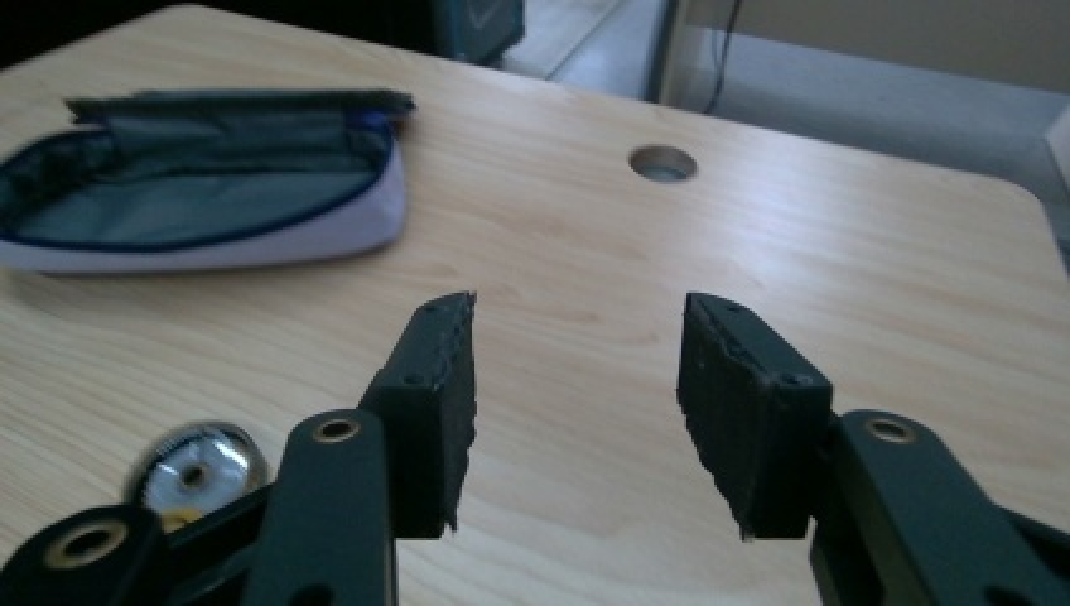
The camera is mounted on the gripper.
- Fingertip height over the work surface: 13 cm
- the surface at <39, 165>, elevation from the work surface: 3 cm
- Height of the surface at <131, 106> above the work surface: 4 cm
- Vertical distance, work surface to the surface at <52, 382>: 0 cm
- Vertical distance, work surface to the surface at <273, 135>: 3 cm
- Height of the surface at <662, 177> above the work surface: 0 cm
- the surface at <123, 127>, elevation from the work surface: 3 cm
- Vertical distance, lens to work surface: 22 cm
